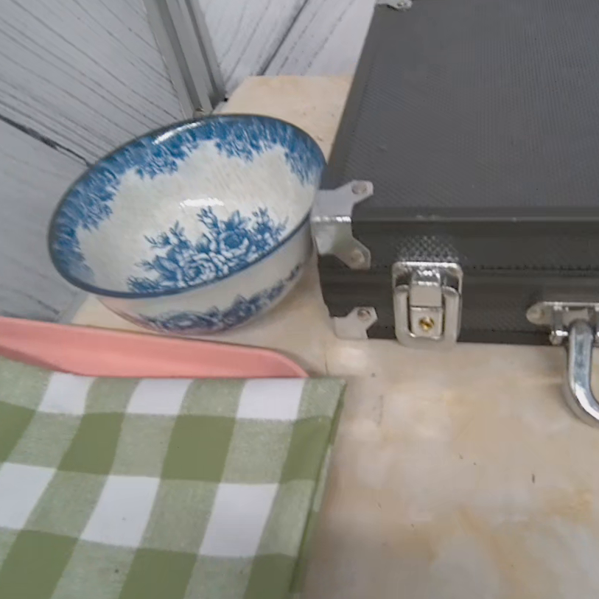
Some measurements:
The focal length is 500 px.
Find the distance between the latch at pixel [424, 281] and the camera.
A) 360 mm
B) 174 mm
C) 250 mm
B
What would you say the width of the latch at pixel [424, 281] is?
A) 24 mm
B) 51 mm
A
